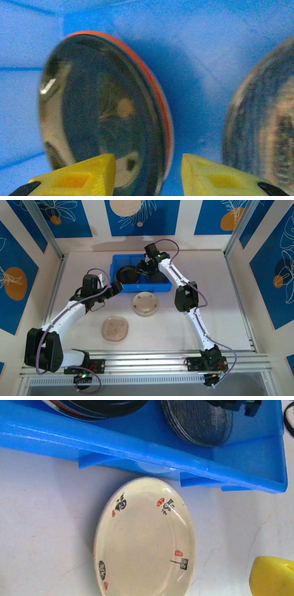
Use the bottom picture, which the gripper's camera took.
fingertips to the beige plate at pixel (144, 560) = 20.8 centimetres.
